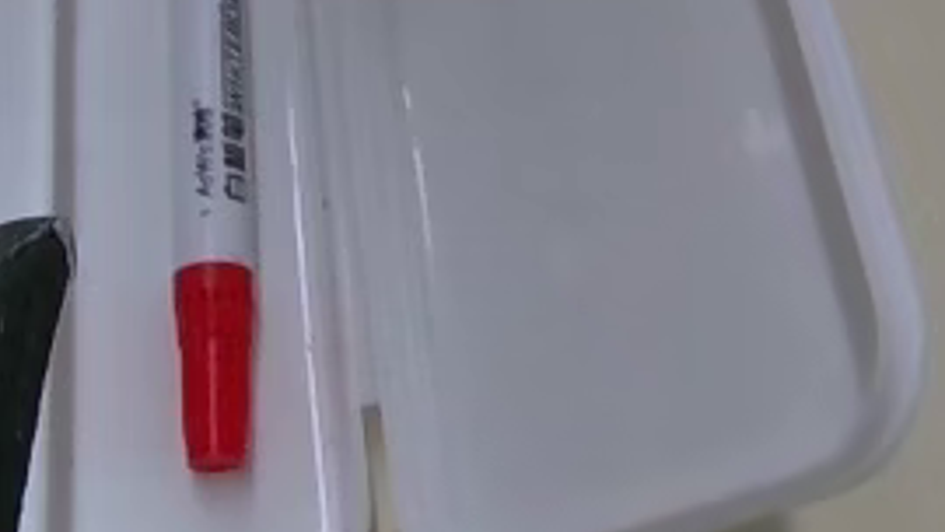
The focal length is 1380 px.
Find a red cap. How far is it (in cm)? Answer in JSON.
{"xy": [218, 285], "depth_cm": 22.9}
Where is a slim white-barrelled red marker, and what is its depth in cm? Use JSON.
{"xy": [211, 187], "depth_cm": 24.0}
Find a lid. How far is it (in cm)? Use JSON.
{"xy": [631, 327], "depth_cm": 18.8}
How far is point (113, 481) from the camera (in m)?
0.218
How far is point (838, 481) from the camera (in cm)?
15.9
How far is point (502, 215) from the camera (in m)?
0.217
